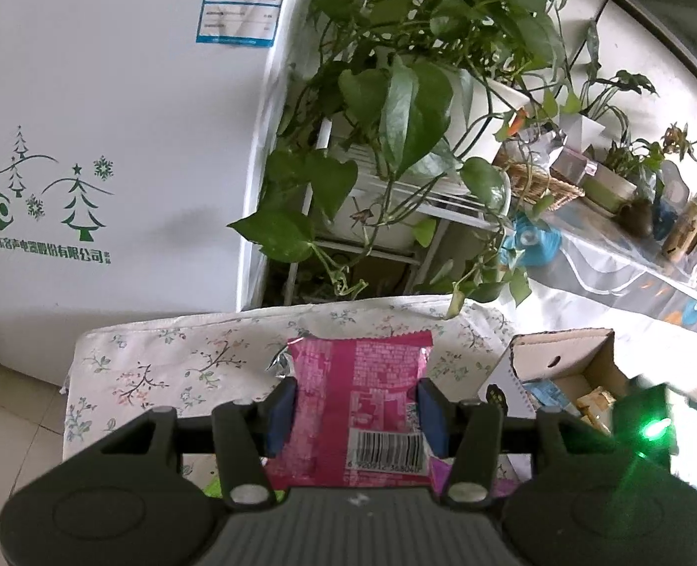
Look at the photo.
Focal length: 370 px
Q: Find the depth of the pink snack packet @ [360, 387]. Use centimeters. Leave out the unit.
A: 14.0
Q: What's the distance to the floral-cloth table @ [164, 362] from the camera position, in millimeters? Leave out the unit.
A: 327
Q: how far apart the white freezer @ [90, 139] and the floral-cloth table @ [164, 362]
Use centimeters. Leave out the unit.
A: 23.1
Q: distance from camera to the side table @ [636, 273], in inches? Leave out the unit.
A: 21.1
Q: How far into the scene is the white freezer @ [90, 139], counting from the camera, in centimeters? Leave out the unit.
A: 26.6
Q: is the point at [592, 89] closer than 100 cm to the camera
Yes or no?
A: Yes
